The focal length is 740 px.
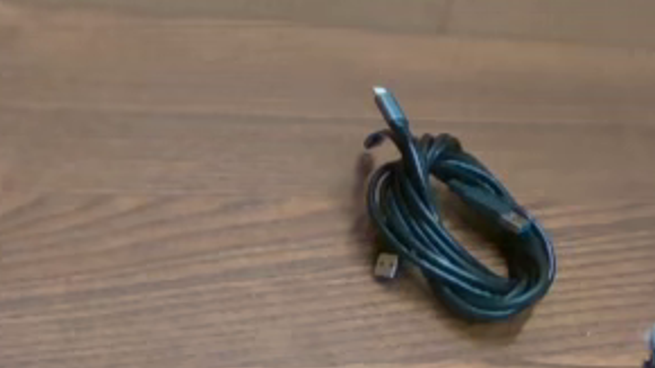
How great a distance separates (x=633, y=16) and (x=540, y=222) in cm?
36.7

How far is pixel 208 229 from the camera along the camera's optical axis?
383 millimetres

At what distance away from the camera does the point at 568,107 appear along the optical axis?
0.587 metres

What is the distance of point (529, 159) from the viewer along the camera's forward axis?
19.96 inches

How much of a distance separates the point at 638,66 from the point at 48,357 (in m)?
0.583

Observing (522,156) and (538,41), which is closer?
(522,156)

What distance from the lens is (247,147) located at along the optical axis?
45.2cm

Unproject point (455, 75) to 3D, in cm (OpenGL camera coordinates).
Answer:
(10.4, 8.9, -59.8)

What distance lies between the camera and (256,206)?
0.407 metres

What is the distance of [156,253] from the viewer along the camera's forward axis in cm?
36.2

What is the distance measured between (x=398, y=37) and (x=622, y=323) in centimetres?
33.9

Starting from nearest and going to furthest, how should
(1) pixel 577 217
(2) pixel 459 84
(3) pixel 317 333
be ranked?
1. (3) pixel 317 333
2. (1) pixel 577 217
3. (2) pixel 459 84

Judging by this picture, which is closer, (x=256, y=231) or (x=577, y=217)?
(x=256, y=231)

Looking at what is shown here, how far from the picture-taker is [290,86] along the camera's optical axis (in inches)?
20.89

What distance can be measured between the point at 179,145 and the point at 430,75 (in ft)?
0.775

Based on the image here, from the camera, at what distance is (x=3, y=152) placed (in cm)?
40.4

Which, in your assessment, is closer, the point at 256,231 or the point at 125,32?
the point at 256,231

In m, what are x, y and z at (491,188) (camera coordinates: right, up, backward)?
(0.093, -0.002, -0.424)

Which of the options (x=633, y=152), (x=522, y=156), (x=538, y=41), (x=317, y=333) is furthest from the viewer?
(x=538, y=41)

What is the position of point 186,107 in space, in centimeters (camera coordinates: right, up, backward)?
(-9.3, 5.1, -48.0)

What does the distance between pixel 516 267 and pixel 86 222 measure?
221mm

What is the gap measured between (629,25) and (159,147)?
50.4 centimetres

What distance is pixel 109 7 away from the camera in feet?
1.919
